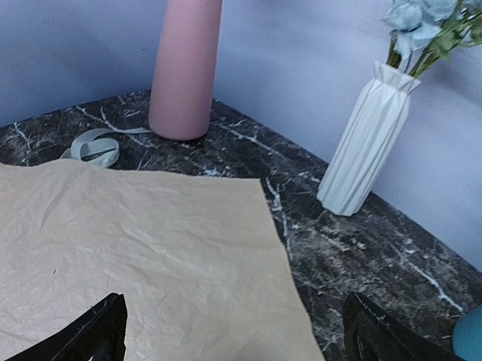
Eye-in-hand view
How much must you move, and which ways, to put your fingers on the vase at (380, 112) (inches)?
7.5 inches right, 1.7 inches up and 9.5 inches forward.

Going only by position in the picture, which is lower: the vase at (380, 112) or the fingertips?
The fingertips.

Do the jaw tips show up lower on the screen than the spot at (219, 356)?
No.

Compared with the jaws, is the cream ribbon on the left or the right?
Left.

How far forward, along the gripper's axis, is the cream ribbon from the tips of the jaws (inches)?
Around 12.1 inches.

